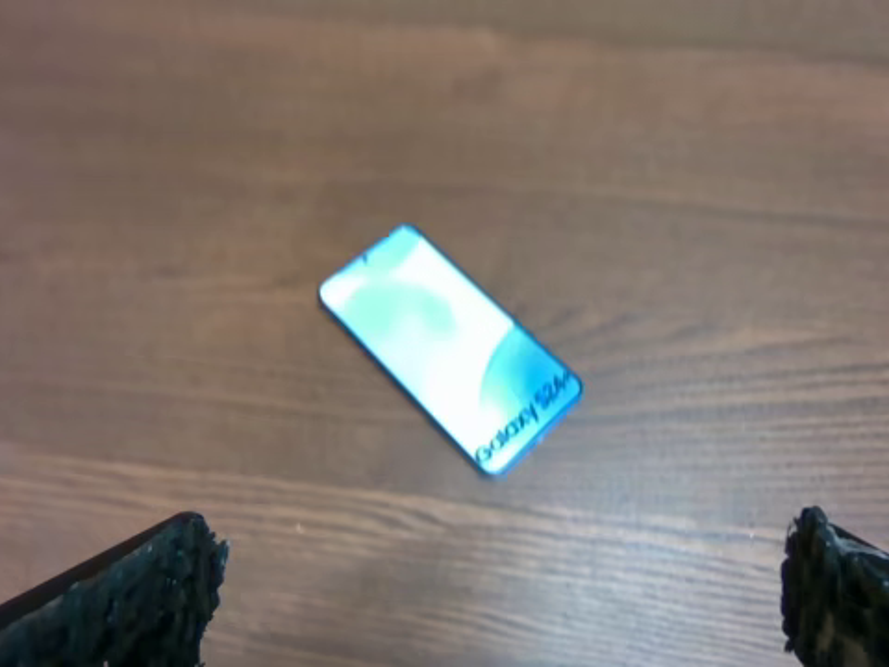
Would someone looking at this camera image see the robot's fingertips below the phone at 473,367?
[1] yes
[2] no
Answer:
[1]
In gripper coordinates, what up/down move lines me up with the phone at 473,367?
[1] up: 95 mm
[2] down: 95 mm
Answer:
[2]
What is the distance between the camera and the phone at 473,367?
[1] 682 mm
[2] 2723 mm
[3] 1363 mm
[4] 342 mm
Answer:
[4]
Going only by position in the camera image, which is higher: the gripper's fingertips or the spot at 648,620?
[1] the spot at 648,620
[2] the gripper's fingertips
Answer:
[2]
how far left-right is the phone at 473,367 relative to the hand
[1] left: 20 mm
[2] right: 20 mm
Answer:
[1]
